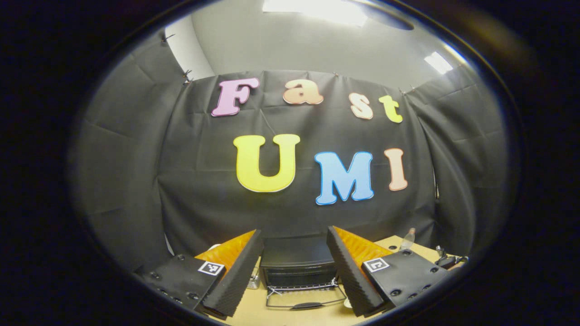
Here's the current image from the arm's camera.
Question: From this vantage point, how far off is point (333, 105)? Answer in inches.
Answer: 32.0

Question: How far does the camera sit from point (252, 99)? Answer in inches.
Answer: 31.3

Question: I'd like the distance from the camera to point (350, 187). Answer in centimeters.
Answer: 74.3

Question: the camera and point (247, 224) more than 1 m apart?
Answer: No

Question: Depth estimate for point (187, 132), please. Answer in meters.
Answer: 0.689

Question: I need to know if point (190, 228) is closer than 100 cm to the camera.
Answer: Yes

